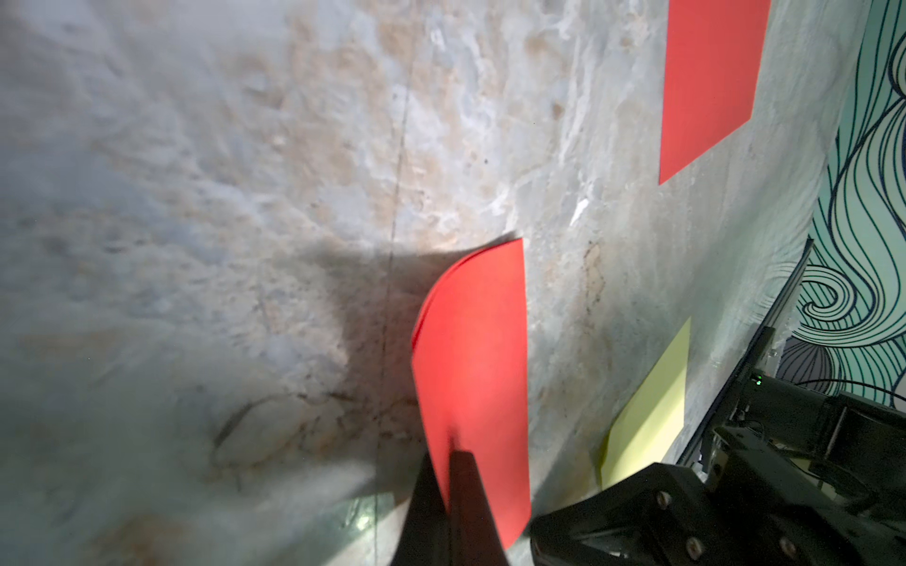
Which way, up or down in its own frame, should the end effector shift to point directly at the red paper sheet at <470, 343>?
up

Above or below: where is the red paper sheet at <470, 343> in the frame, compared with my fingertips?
above

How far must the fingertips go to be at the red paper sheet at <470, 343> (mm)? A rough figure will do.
36

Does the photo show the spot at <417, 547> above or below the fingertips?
below

